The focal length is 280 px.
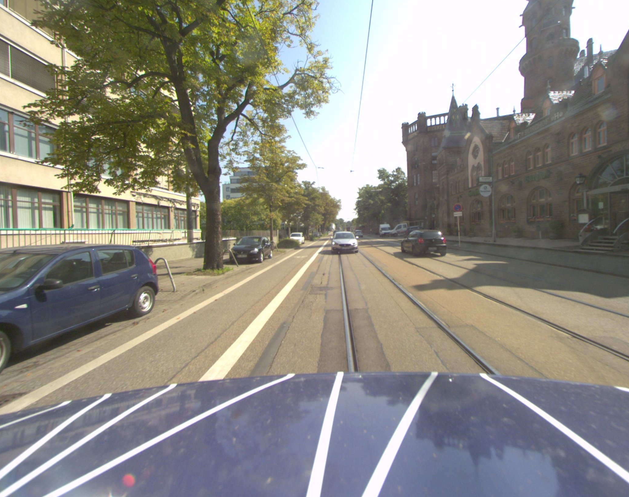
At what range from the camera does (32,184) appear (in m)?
17.9

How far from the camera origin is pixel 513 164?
71.6 ft

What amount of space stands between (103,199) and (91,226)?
7.44 ft

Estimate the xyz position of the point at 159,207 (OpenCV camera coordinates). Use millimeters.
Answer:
(-15523, -4291, 29915)

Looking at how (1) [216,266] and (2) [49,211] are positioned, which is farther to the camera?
(2) [49,211]

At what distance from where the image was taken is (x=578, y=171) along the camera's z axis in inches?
610

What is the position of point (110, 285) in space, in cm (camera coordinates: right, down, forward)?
(-360, 64, 544)

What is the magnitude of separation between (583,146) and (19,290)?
24.3 metres

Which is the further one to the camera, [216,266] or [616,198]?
[616,198]

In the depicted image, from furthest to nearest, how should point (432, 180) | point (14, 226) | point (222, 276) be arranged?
point (432, 180) → point (14, 226) → point (222, 276)

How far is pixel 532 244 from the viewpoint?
1673 centimetres

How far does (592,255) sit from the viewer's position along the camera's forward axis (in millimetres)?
10967

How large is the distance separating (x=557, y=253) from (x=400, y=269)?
889 centimetres

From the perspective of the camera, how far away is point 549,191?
59.8ft

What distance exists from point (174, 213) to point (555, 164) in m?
35.1

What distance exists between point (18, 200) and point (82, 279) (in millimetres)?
18404

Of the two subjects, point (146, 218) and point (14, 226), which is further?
point (146, 218)

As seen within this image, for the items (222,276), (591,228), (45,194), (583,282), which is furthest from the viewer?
(45,194)

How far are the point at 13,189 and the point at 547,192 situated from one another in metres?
33.7

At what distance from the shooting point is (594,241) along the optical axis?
1191 centimetres

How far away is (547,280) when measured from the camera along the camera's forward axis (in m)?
7.74

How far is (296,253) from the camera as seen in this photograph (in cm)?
2150

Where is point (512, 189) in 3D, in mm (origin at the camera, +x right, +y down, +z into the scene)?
(17108, -5039, 22076)
